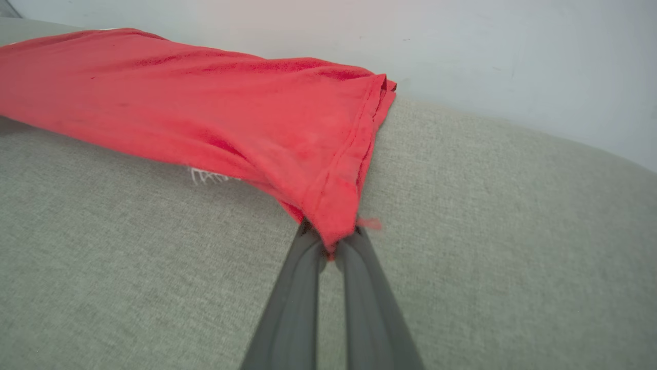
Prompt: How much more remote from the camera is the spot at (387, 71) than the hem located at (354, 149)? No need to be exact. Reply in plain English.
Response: Subtracting the depth of the hem located at (354, 149) from that of the spot at (387, 71) gives 243 mm.

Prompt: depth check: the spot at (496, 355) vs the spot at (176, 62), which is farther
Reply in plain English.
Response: Out of the spot at (496, 355) and the spot at (176, 62), the one further from the camera is the spot at (176, 62).

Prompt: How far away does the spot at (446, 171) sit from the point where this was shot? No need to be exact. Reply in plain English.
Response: Relative to the camera, the spot at (446, 171) sits at a depth of 201 mm.

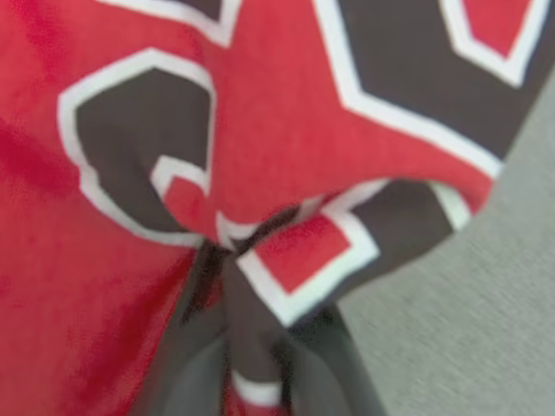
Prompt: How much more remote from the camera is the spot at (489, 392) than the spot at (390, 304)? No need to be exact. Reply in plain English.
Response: Subtracting the depth of the spot at (390, 304) from that of the spot at (489, 392) gives 32 mm.

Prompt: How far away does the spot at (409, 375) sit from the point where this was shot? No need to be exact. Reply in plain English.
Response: Relative to the camera, the spot at (409, 375) sits at a depth of 207 mm.

